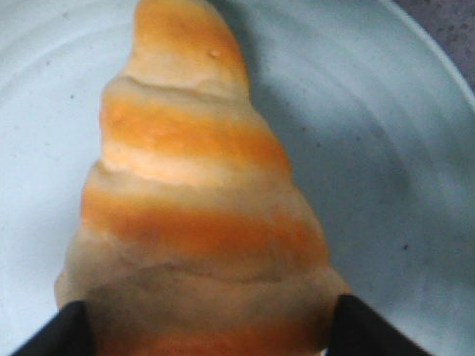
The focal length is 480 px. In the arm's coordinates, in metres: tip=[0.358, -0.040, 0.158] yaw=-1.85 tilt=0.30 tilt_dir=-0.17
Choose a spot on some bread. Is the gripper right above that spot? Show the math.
Bread: at (197, 263)
Going straight down, the gripper lands at: (217, 334)
Offset right in the picture ≈ -0.004 m
Offset up in the picture ≈ 0.019 m
Picture right, in the arm's axes = (cos(yaw), sin(yaw)) = (cos(-1.85), sin(-1.85)) = (-0.276, -0.961)
Picture up, in the arm's axes = (-sin(yaw), cos(yaw)) = (0.961, -0.276)
Move = offset right · picture right + offset up · picture up = -0.004 · (-0.276, -0.961) + 0.019 · (0.961, -0.276) = (0.019, -0.001) m
New position = tip + move = (0.358, -0.040) + (0.019, -0.001) = (0.377, -0.041) m
Length of the move = √(0.019² + (-0.001)²) = 0.019 m
Lined up (within 0.02 m)? 0.019 < 0.02, so yes
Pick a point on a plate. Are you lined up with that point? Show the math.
Plate: at (385, 131)
Going straight down, the gripper lands at: (217, 334)
Offset right in the picture ≈ 0.055 m
Offset up in the picture ≈ 0.051 m
Picture right, in the arm's axes = (cos(yaw), sin(yaw)) = (cos(-1.85), sin(-1.85)) = (-0.276, -0.961)
Picture up, in the arm's axes = (-sin(yaw), cos(yaw)) = (0.961, -0.276)
Move = offset right · picture right + offset up · picture up = 0.055 · (-0.276, -0.961) + 0.051 · (0.961, -0.276) = (0.034, -0.067) m
New position = tip + move = (0.358, -0.040) + (0.034, -0.067) = (0.392, -0.107) m
Length of the move = √(0.034² + (-0.067)²) = 0.075 m
Lined up (within 0.02 m)? 0.075 ≥ 0.02, so no
